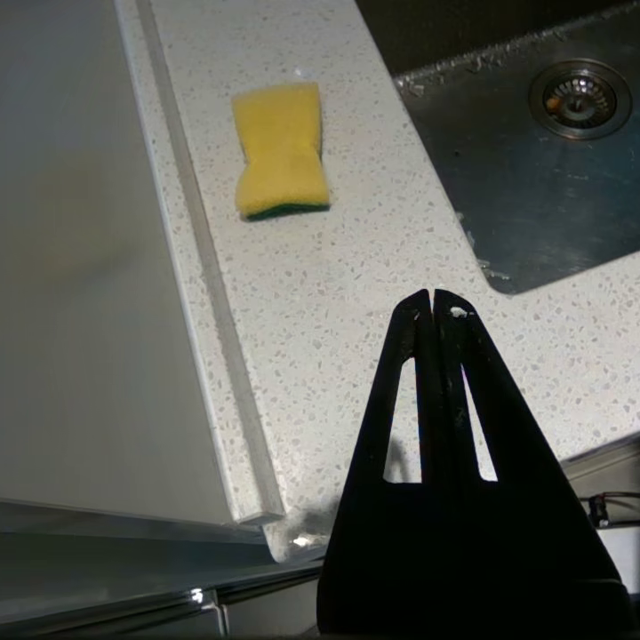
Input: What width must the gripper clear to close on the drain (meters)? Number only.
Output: 0.12
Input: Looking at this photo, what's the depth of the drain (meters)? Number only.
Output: 0.69
